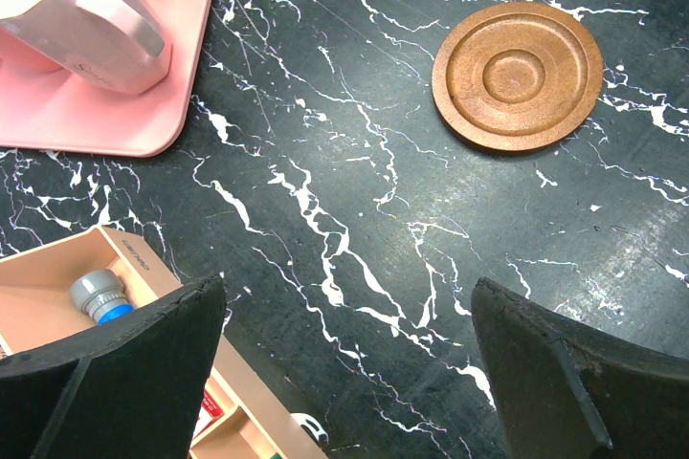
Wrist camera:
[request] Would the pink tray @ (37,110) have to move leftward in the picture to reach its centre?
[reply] no
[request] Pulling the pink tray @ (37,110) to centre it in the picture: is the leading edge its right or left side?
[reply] right
